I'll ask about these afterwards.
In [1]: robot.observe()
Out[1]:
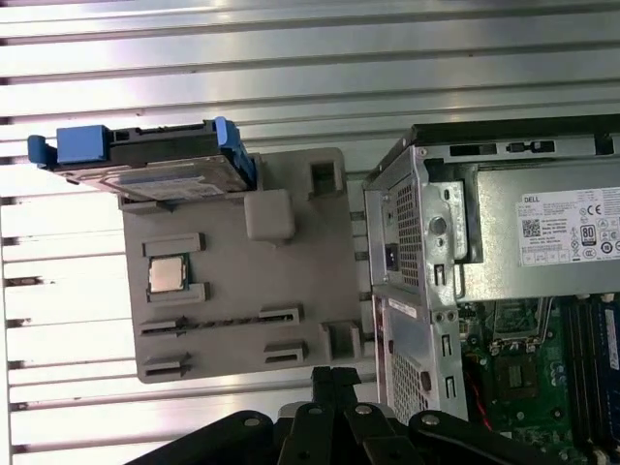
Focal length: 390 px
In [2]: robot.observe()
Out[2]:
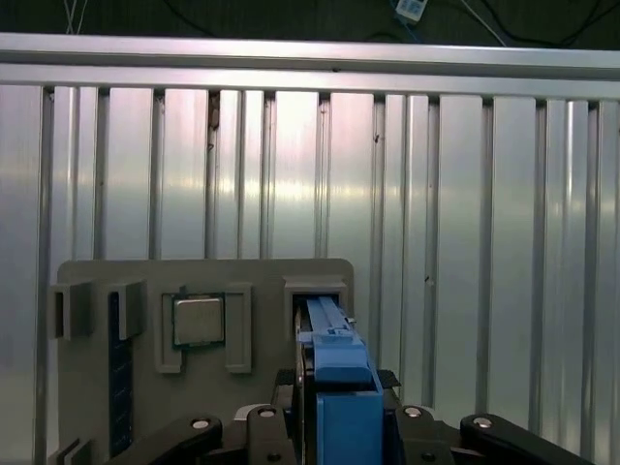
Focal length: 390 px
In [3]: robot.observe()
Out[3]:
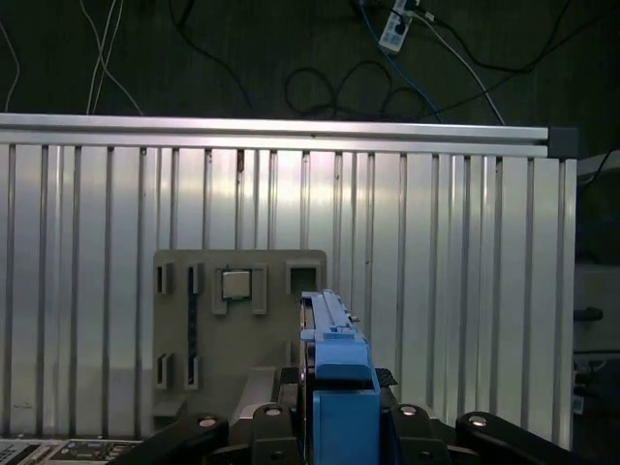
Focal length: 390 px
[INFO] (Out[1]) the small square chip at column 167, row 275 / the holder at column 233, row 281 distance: 61 mm
